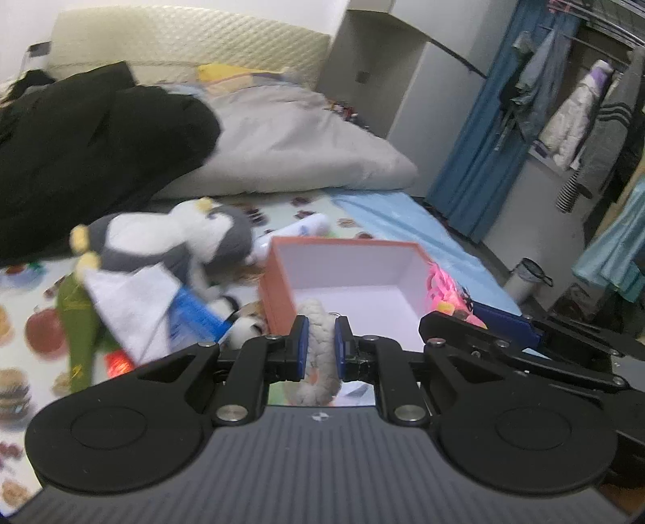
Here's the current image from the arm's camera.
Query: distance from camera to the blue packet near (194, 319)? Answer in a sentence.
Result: The depth of the blue packet near (194, 319) is 14.3 inches.
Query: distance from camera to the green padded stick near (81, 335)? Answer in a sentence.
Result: The depth of the green padded stick near (81, 335) is 11.6 inches.
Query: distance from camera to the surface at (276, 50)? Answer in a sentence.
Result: The depth of the surface at (276, 50) is 60.9 inches.
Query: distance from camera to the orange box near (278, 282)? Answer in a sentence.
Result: The depth of the orange box near (278, 282) is 16.7 inches.
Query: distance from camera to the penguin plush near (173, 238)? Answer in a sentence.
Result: The depth of the penguin plush near (173, 238) is 16.7 inches.
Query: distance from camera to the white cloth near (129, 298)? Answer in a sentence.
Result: The depth of the white cloth near (129, 298) is 12.2 inches.
